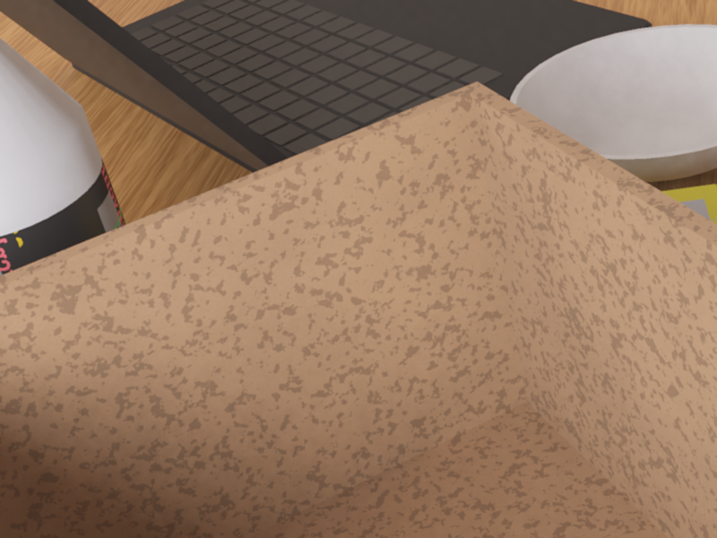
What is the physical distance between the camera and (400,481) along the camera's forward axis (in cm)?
40.5

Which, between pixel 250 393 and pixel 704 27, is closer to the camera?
pixel 250 393

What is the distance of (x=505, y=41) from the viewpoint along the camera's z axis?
656 millimetres

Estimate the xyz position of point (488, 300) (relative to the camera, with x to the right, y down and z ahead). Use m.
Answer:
(0.041, 0.010, 0.398)

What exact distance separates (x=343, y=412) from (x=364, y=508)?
0.107 feet

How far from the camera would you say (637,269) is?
311 mm

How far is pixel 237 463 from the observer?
38.4cm

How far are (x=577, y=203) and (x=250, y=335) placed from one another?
4.10 inches

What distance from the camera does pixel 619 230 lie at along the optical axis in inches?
12.26

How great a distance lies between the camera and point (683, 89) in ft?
1.901

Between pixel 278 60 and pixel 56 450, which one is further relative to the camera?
pixel 278 60

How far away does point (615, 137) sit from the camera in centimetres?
56.2

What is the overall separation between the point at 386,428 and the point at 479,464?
0.106 feet

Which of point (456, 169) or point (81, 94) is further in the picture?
point (81, 94)

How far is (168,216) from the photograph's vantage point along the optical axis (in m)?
0.339

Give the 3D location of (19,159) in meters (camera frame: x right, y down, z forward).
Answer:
(-0.102, -0.033, 0.375)

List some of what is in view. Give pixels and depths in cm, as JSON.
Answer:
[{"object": "laptop", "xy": [307, 60], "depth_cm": 69.1}]

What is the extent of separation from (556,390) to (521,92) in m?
0.206
